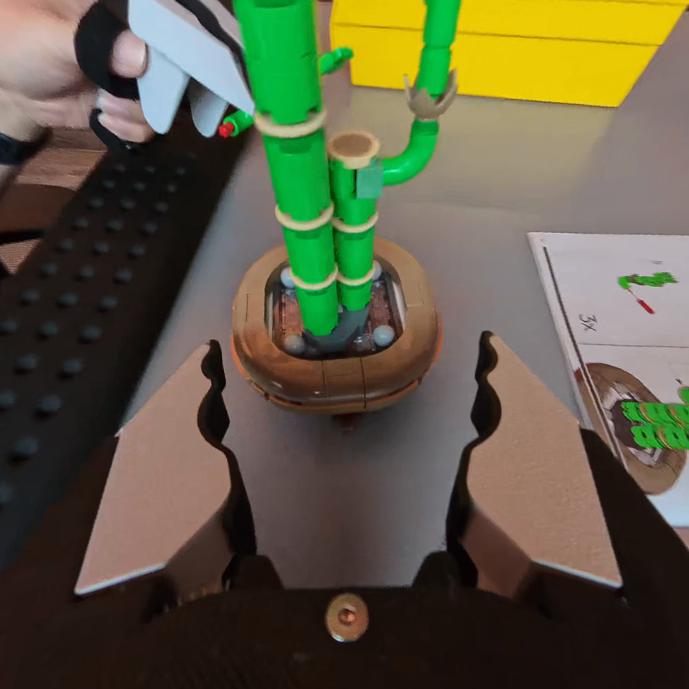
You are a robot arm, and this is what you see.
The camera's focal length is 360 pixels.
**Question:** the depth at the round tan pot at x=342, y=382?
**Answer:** Looks like 145 millimetres.

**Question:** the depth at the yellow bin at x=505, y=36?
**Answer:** Looks like 331 millimetres.

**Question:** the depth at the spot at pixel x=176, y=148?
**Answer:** Looks like 301 millimetres.

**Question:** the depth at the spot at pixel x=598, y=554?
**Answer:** Looks like 58 millimetres.

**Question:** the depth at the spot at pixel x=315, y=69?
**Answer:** Looks like 82 millimetres.

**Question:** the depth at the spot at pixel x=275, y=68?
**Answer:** Looks like 78 millimetres.

